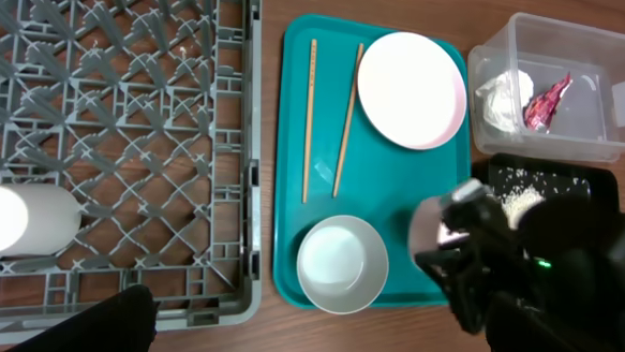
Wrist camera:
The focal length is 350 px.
nearest pick (pixel <551, 59>, pixel <103, 154>):
pixel <103, 154>
nearest pick (pixel <358, 182>, pixel <159, 236>):
pixel <159, 236>
nearest pick (pixel <83, 54>, pixel <24, 187>):
pixel <24, 187>
